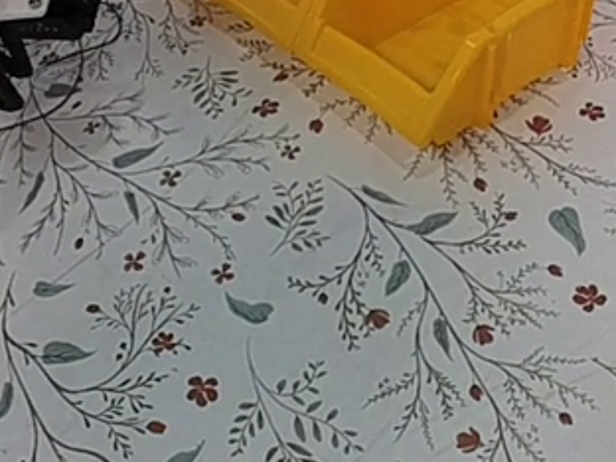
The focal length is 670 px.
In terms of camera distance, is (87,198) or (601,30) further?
(601,30)

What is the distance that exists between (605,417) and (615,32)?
0.302 meters

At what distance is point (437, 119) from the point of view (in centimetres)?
35.8

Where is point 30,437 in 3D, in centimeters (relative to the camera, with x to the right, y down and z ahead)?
(-14.4, 10.4, 31.6)

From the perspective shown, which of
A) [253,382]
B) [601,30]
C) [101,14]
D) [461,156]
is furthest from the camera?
[101,14]

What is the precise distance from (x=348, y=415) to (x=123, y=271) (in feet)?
0.504

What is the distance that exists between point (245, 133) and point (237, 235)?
81mm

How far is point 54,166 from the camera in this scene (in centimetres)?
43.3

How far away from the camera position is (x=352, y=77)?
0.396 metres

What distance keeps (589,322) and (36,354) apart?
292 mm

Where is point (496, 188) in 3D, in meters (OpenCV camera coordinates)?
(0.107, -0.025, 0.374)

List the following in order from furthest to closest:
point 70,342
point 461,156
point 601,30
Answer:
1. point 601,30
2. point 461,156
3. point 70,342

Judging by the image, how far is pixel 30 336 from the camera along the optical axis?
1.158ft

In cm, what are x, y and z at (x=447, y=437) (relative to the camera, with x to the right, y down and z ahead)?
(6.2, 9.4, 29.1)

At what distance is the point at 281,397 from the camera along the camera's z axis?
0.314 meters

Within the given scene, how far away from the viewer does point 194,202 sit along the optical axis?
39.6 centimetres

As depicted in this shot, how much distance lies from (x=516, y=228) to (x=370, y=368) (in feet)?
0.376

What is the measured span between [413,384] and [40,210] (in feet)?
0.847

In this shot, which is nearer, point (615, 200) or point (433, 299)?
point (433, 299)

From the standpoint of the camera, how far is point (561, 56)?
41.4 centimetres

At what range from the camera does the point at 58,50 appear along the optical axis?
20.45 inches

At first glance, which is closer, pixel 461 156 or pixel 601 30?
pixel 461 156

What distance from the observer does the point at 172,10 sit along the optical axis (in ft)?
1.730
